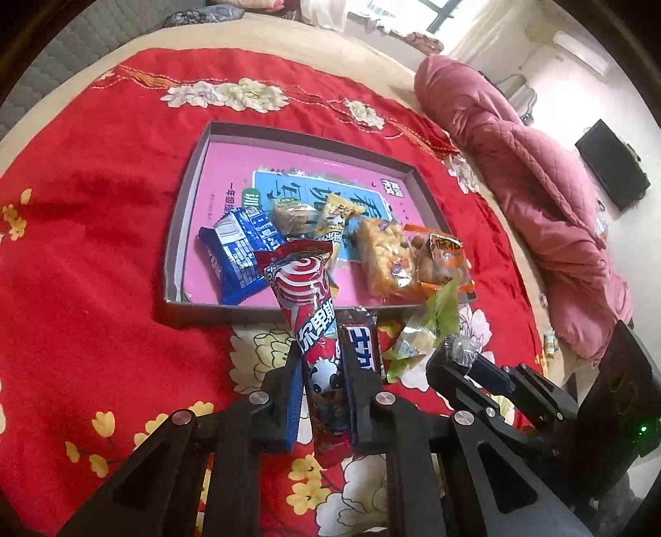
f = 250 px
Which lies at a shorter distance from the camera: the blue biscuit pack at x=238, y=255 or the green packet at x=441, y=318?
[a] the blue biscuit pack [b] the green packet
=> [a]
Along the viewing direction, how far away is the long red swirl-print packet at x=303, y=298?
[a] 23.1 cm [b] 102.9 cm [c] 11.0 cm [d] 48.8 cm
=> [c]
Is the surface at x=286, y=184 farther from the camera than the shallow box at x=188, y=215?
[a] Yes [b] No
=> [a]
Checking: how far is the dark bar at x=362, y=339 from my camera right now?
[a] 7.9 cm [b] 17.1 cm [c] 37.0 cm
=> [b]
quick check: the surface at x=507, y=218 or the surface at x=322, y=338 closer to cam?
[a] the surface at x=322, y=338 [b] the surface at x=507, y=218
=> [a]
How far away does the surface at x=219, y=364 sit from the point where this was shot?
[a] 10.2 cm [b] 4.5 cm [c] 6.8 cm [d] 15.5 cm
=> [d]
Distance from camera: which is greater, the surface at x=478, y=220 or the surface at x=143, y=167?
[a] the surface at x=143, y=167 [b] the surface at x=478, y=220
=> [b]
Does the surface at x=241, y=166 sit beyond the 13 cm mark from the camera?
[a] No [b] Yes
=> [b]
